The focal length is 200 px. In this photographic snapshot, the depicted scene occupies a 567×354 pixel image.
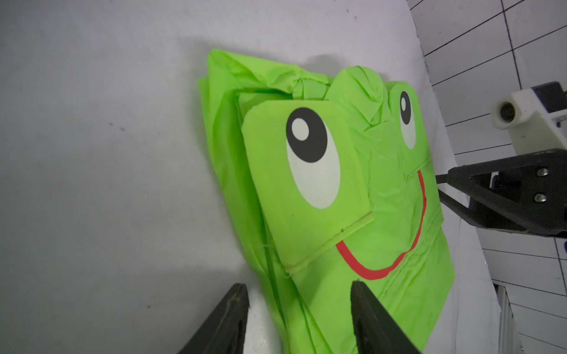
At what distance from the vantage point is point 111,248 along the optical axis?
0.237 feet

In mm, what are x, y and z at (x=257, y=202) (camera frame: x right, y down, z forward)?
(-17, 13, 102)

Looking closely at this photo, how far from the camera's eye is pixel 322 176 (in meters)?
0.12

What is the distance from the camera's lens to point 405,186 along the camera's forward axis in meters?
0.18

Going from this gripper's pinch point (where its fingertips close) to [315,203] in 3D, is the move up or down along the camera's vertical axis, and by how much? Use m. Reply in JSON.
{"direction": "up", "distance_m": 0.036}

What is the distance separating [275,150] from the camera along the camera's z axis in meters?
0.10

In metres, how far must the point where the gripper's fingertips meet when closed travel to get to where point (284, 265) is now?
0.01

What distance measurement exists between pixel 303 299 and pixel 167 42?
13.4cm

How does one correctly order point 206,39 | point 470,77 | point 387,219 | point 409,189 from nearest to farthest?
point 206,39, point 387,219, point 409,189, point 470,77

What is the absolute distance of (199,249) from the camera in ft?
0.29

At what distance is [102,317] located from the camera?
0.224 ft

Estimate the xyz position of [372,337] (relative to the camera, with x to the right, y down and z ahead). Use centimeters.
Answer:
(2.8, 5.2, 6.9)

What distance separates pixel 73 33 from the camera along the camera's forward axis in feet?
0.24

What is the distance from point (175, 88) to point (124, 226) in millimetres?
58

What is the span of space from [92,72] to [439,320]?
34.9 cm

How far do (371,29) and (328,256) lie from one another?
0.764ft

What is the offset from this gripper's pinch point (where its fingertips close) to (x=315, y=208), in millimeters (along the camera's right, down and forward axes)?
(14, -34, 17)

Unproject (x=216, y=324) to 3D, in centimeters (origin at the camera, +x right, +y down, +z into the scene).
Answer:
(-2.5, 4.7, 6.7)

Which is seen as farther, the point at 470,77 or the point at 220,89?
the point at 470,77

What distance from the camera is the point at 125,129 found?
7.8cm

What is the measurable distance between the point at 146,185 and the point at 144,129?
2.2cm

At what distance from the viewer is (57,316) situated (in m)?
0.06

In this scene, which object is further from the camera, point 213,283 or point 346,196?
point 346,196

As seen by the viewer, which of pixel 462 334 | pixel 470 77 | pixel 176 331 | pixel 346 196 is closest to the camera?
pixel 176 331

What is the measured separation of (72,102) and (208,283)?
83mm

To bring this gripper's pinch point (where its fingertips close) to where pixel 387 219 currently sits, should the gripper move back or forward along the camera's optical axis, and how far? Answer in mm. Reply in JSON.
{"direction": "forward", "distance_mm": 63}

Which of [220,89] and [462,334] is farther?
[462,334]
